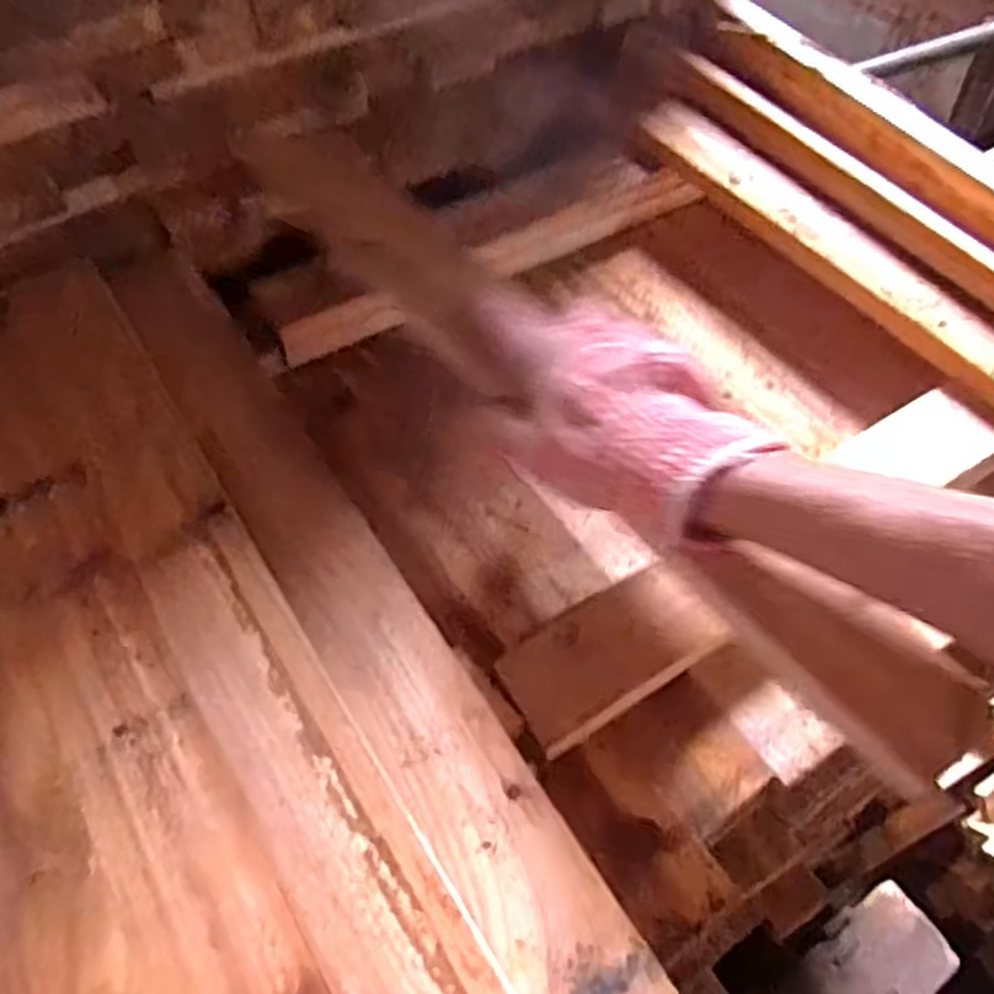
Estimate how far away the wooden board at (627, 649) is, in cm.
39.4
